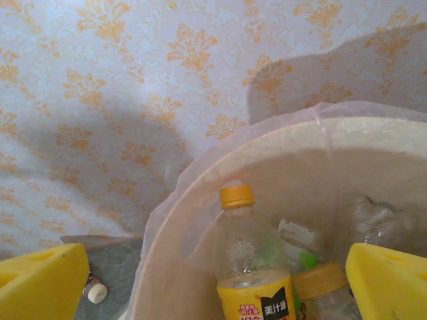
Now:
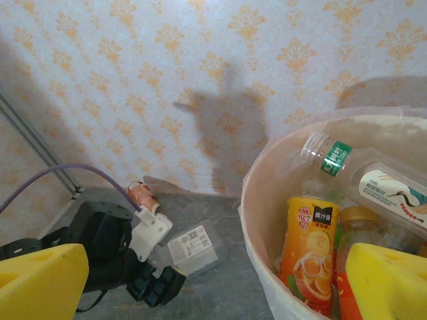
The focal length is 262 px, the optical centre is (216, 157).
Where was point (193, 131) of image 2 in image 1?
[97, 174]
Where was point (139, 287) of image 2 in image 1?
out of view
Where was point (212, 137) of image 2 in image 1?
[124, 175]
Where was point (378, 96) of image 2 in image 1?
[311, 77]
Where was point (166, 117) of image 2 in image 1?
[52, 167]
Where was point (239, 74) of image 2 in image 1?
[125, 91]
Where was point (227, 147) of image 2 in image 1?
[147, 180]
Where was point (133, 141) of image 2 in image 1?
[24, 205]
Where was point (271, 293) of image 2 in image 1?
out of view
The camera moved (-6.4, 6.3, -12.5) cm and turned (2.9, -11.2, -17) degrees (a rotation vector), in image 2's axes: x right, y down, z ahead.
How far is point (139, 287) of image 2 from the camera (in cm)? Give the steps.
In image 1: out of view, so can't triangulate
Estimated depth ≈ 41.6 cm
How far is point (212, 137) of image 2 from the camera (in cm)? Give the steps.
In image 1: (124, 175)
Lens distortion: small
Corrected for the turn = (124, 175) rotated by (-2.9, 11.2, 17) degrees = (175, 168)
Disparity in x = 175 − 212 = -37 px
Pixels from centre = 175 − 216 = -41 px
Depth = (focal length × move right − pixels from centre × move ahead) / disparity = (262 × (-6.4) − (-41) × (-12.5)) / (-37) = (-1676.8 − 512.5) / (-37) = -2189.3 / (-37) = 59.2 cm
